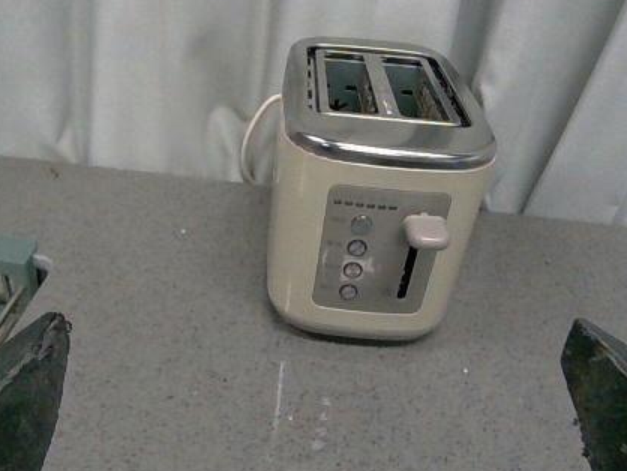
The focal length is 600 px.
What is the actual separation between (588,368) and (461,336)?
44.0 cm

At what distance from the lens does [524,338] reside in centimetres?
53.4

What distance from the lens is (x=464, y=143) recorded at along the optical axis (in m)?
0.416

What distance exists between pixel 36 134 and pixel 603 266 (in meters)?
0.634

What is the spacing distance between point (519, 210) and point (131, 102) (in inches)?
18.12

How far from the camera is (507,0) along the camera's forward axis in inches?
22.35

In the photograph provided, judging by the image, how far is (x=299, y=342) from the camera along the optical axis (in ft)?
1.607

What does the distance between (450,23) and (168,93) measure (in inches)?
11.62

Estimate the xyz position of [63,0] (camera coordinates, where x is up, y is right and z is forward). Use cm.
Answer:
(24.4, -25.9, 59.4)

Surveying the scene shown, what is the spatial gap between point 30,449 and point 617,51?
2.078 ft

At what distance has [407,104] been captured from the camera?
0.546 metres

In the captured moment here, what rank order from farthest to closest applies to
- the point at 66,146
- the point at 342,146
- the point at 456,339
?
1. the point at 66,146
2. the point at 456,339
3. the point at 342,146

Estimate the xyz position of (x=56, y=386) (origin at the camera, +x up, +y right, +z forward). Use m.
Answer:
(-0.024, -0.040, 0.091)

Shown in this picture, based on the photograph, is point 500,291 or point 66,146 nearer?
point 500,291

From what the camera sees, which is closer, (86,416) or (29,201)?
(86,416)

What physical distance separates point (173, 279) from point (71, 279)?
0.302 feet

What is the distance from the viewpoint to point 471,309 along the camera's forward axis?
0.555 metres

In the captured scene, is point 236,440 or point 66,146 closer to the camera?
point 236,440

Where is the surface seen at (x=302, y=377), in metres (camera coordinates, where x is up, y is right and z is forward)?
(-0.108, -0.009, 0.461)

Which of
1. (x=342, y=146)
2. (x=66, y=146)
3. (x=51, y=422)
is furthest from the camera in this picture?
(x=66, y=146)

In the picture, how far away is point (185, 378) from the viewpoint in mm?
445

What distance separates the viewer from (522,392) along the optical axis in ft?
1.574

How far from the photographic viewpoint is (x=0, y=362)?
79 mm
